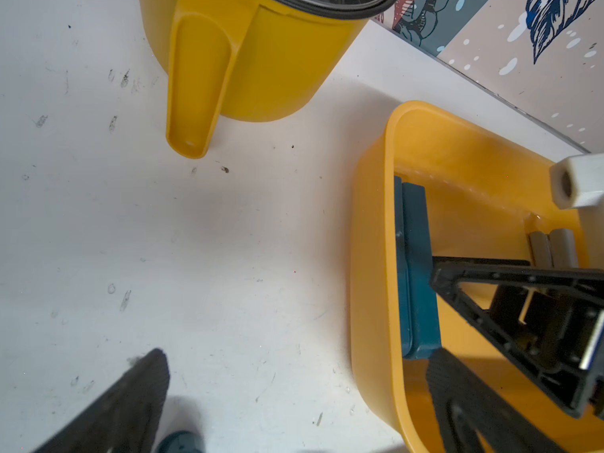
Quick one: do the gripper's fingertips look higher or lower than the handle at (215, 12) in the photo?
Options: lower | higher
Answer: lower
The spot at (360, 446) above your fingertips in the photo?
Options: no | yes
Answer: no
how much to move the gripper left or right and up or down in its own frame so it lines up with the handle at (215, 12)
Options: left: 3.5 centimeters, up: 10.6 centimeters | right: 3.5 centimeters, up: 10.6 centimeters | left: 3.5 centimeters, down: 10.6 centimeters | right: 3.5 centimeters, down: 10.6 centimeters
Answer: left: 3.5 centimeters, up: 10.6 centimeters
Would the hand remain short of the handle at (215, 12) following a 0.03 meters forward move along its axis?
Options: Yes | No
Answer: Yes
